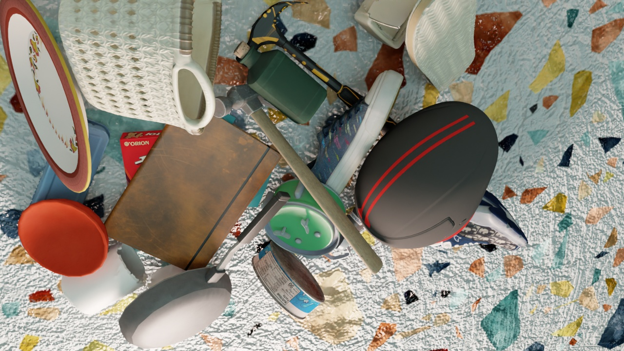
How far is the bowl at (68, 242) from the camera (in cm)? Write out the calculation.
Edges: (19, 237), (108, 237)
Physical size across the line of sight ≈ 12.2 cm
Size in the image = 108 − 19 = 89 px
Focal length ≈ 450 px
Depth = focal length × physical size ÷ size in the image = 450 × 12.2 ÷ 89 = 61.7 cm
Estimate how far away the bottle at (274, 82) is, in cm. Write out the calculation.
Edges: (238, 45), (315, 112)
Physical size across the line of sight ≈ 13.9 cm
Size in the image = √((315 − 238)² + (112 − 45)²) = 102 px
Depth = focal length × physical size ÷ size in the image = 450 × 13.9 ÷ 102 = 61.3 cm
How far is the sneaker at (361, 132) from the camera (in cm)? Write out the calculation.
Edges: (392, 70), (320, 181)
Physical size across the line of sight ≈ 19.8 cm
Size in the image = √((392 − 320)² + (181 − 70)²) = 132 px
Depth = focal length × physical size ÷ size in the image = 450 × 19.8 ÷ 132 = 67.5 cm
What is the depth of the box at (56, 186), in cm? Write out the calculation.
Edges: (104, 125), (32, 203)
Physical size across the line of sight ≈ 15.1 cm
Size in the image = √((104 − 32)² + (203 − 125)²) = 106 px
Depth = focal length × physical size ÷ size in the image = 450 × 15.1 ÷ 106 = 64.1 cm
